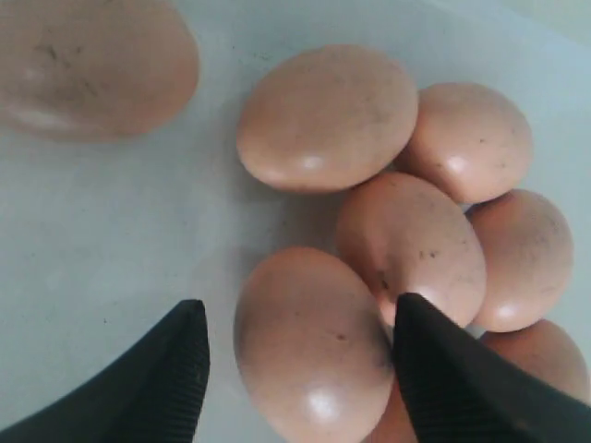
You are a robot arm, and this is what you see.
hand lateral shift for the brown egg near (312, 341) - 3 millimetres to the right.
